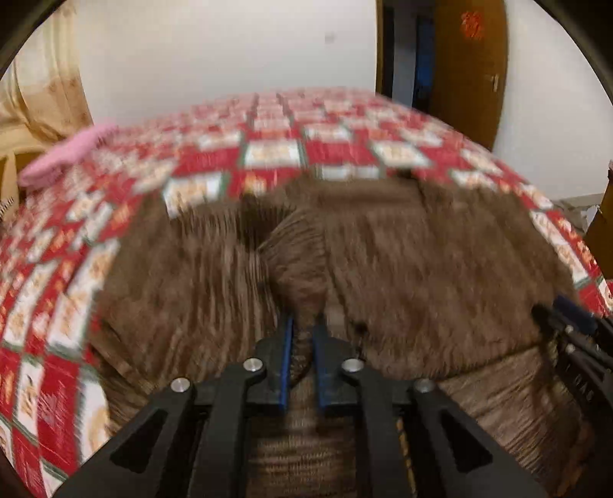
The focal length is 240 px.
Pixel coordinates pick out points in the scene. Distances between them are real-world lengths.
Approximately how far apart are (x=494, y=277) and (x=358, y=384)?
0.502ft

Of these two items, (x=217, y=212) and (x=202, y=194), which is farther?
(x=202, y=194)

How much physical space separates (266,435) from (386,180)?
26.1 cm

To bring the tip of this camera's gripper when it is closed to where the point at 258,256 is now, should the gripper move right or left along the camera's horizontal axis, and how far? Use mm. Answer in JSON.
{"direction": "left", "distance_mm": 28}

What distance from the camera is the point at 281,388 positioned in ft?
0.227

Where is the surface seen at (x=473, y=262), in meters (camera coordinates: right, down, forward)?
(0.137, 0.001, 0.147)

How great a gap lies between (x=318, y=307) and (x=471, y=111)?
248.0cm

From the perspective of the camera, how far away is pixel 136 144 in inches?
20.80

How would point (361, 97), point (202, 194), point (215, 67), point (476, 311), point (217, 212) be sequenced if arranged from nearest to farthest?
point (476, 311) → point (217, 212) → point (202, 194) → point (361, 97) → point (215, 67)

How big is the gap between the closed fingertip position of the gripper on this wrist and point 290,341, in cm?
3.6

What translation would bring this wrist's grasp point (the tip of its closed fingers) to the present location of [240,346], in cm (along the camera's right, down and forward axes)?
(-3.1, 1.2, -1.3)

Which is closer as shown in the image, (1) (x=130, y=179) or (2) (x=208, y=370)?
(2) (x=208, y=370)

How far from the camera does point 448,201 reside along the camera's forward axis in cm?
20.6

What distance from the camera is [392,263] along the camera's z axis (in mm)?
153

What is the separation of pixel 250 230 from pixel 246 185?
4.03 inches

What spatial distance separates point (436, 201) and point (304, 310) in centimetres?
18.5

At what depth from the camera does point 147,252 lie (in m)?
0.161

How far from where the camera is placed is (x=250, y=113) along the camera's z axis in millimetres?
562

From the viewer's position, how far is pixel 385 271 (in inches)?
5.85

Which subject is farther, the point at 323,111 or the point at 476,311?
the point at 323,111

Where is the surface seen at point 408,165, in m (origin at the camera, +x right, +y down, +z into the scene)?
(0.154, -0.134, 0.284)

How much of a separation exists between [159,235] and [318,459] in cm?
19.6

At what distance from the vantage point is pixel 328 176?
0.847 feet

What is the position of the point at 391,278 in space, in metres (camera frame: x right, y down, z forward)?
(0.061, 0.011, 0.144)

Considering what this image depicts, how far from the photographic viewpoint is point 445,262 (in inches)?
5.89

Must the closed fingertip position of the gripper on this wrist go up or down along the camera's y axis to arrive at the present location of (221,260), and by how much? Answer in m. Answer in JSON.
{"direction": "up", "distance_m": 0.035}

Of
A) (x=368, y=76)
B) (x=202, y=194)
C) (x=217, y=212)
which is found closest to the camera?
(x=217, y=212)
